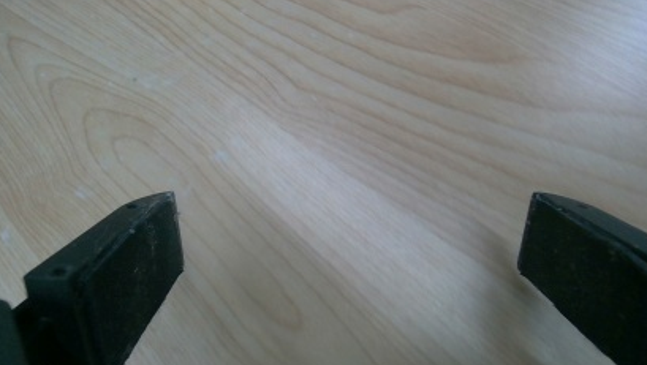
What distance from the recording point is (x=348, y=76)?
138 millimetres

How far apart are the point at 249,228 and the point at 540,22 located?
14.2cm

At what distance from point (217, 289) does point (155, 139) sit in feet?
0.217

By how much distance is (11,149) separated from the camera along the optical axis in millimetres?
140

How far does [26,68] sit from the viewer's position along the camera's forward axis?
6.34 inches

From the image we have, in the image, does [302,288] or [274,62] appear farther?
[274,62]

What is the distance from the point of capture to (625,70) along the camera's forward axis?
0.413 ft

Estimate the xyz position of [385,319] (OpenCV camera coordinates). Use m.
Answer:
(0.018, 0.039, 0.098)

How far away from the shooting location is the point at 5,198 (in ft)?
0.426

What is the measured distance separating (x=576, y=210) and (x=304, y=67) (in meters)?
0.108

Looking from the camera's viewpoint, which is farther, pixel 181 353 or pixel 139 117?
pixel 139 117

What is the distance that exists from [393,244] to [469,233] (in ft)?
0.077

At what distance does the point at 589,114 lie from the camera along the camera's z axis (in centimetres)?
12.0

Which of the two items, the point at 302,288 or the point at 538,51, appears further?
the point at 538,51

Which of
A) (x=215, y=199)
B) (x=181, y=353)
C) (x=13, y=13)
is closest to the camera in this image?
(x=181, y=353)

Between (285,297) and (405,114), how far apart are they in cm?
7.7

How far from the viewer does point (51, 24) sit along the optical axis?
17.4 cm

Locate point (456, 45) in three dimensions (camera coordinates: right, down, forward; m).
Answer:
(0.054, -0.056, 0.140)

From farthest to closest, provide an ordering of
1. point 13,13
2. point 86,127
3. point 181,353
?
1. point 13,13
2. point 86,127
3. point 181,353

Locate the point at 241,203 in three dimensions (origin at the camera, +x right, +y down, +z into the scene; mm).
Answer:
(-28, 7, 119)

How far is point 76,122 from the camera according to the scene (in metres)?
0.143

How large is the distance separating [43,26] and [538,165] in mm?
234

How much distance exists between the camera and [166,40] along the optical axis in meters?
0.159
